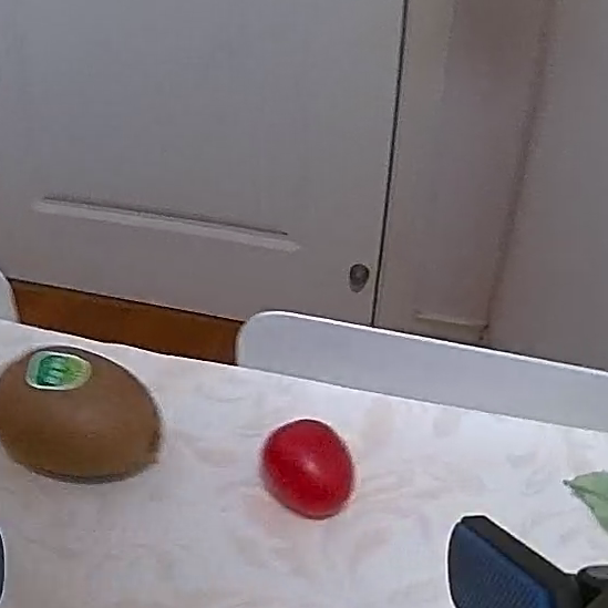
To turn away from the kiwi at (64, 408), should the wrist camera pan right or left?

Right

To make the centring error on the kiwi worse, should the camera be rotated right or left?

Right

